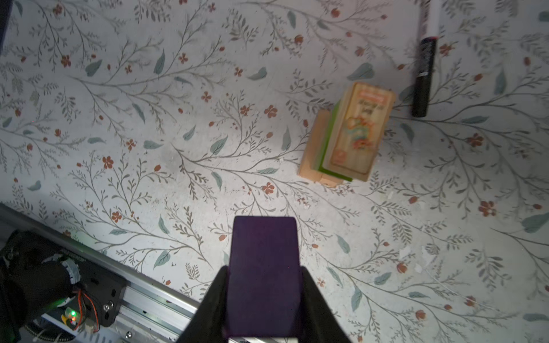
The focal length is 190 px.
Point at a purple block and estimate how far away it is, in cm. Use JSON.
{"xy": [264, 288], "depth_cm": 7.4}
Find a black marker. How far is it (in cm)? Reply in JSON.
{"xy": [424, 74], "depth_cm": 21.8}
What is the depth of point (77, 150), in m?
0.30
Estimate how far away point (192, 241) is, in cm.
27.4
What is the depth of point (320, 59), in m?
0.25
